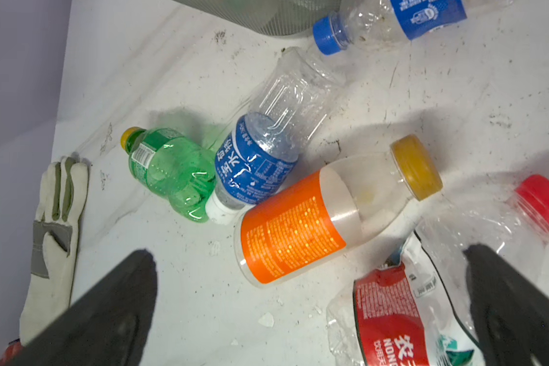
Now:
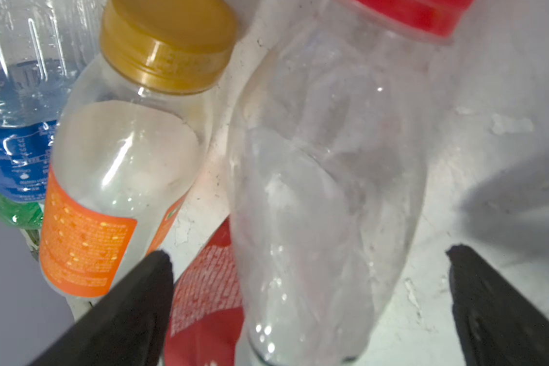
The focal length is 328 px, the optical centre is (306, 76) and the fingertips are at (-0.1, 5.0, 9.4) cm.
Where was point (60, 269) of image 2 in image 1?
[266, 252]
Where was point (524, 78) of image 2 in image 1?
out of view
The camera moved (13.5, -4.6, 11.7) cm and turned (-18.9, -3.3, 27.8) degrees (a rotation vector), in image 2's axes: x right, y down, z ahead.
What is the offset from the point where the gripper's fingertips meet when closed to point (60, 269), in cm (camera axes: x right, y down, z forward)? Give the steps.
In image 1: (266, 252)
Lens distortion: small
Corrected for the turn = (266, 252) rotated by (18.9, 3.3, -27.8) degrees = (341, 128)
Parallax in x = 341 − 60 = 281 px
Pixels from centre = 341 − 306 = 35 px
Depth = (focal length × move right − pixels from centre × move ahead) / parallax = (328 × 13.5 − 35 × 11.7) / 281 = (4428 − 409.5) / 281 = 4018.5 / 281 = 14.3 cm
Right of the camera ≈ -10.8 cm
Down from the camera ≈ 7.9 cm
Offset = (right, down, depth) − fingertips = (-10.8, 7.9, 14.3) − (-0.1, 5.0, 9.4) = (-10.7, 2.9, 4.9) cm
Between the fingers? no
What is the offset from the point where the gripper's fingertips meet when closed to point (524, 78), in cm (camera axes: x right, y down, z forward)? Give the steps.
In image 1: out of view, so can't triangulate
Estimated depth ≈ 8.1 cm
Right of the camera = (x − centre x) × depth / focal length = (524 − 306) × 8.1 / 328 = 5.4 cm
Down from the camera = (y − centre y) × depth / focal length = (78 − 76) × 8.1 / 328 = 0.0 cm
Offset = (right, down, depth) − fingertips = (5.4, 0.0, 8.1) − (-0.1, 5.0, 9.4) = (5.5, -5.0, -1.3) cm
Between the fingers? no
